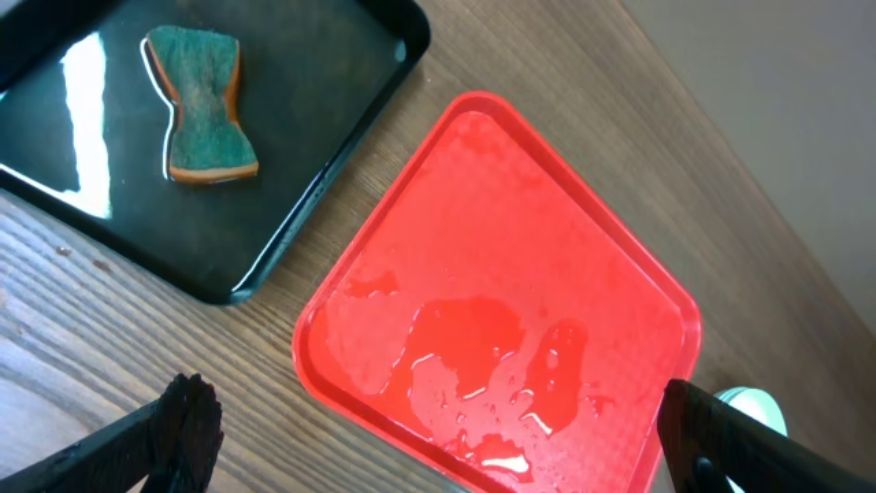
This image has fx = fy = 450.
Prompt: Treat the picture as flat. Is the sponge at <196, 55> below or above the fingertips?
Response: above

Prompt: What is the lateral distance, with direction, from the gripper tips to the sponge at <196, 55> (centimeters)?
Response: left 15.1 cm

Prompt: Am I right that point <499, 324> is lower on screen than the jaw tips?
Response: no

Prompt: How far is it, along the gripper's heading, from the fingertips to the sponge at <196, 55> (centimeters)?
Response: approximately 22.9 cm

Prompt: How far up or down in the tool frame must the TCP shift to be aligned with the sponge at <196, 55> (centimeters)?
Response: up 5.9 cm

